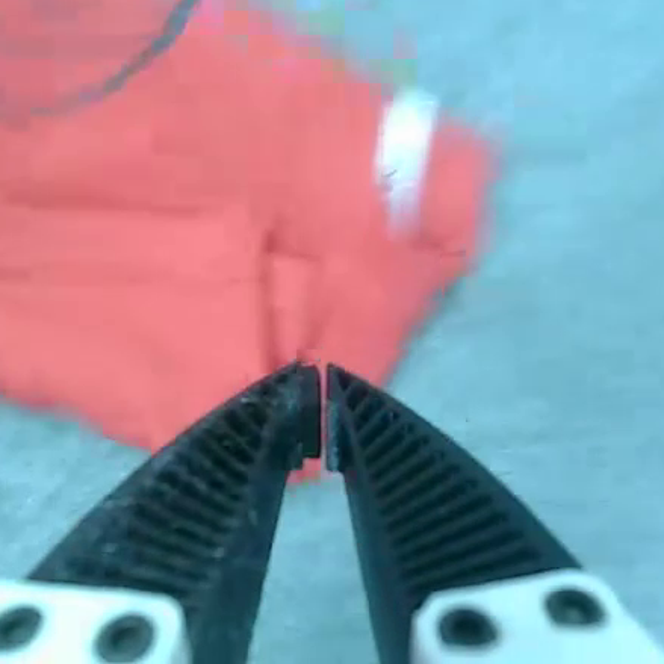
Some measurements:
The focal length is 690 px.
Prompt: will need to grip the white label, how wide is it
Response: My estimate is 1.8 centimetres.

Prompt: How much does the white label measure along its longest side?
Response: I'd guess 4.2 centimetres.

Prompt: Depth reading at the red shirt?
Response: Maybe 21.6 centimetres.

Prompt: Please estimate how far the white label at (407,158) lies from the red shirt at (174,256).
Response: Just about 8.3 centimetres.

